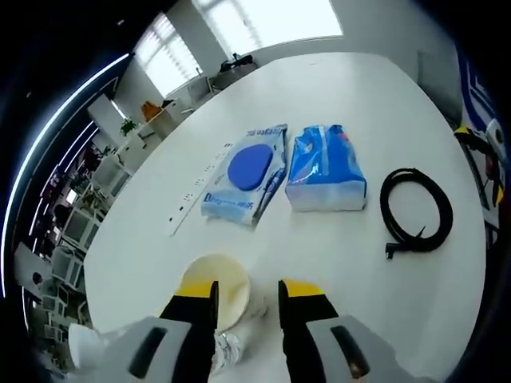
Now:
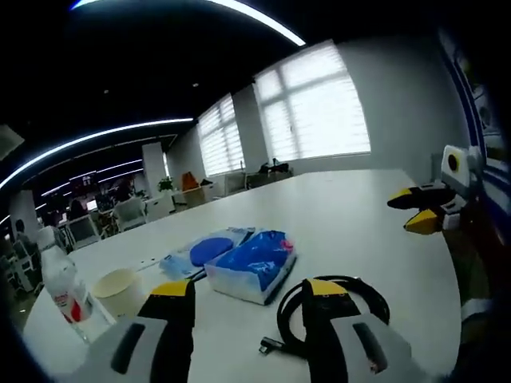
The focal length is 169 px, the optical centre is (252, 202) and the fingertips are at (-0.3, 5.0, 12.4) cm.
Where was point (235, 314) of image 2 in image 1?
[338, 229]
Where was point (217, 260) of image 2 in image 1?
[305, 177]
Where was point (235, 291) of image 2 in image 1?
[327, 205]
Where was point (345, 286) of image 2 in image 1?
[411, 176]
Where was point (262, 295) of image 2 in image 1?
[363, 200]
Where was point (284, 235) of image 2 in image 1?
[341, 128]
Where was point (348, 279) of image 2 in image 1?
[412, 171]
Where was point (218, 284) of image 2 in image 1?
[304, 203]
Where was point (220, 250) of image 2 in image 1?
[266, 162]
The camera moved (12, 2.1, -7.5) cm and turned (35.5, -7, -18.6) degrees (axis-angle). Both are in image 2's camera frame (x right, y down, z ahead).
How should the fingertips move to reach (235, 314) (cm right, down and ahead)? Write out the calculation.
Same point in image 1: (338, 229)
Lens distortion: too large to triangulate
Depth ≈ 18.7 cm
Right of the camera ≈ -2.1 cm
Down from the camera ≈ 14.9 cm
From the fingertips = (right, down, depth) - fingertips = (-2.1, 14.9, 18.7) - (-0.3, 5.0, 12.4) = (-1.8, 9.9, 6.3) cm
If I closed now, would that point be between the fingertips? no
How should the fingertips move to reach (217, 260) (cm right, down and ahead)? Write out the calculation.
Same point in image 1: (305, 177)
Lens distortion: small
Corrected for the turn = (305, 177) rotated by (-35.5, 7, 18.6) degrees = (326, 316)
Shift in x = 326 - 217 = 109 px
Pixels from centre = 326 - 252 = 74 px
Depth = (focal length × move right - pixels from centre × move ahead) / shift = (169 × 12 - 74 × (-7.5)) / 109 = (2028 - (-555)) / 109 = 2583 / 109 = 23.7 cm
Right of the camera ≈ -5.1 cm
Down from the camera ≈ 8.6 cm
From the fingertips = (right, down, depth) - fingertips = (-5.1, 8.6, 23.7) - (-0.3, 5.0, 12.4) = (-4.8, 3.6, 11.3) cm
If I closed now, would that point be between the fingertips? no
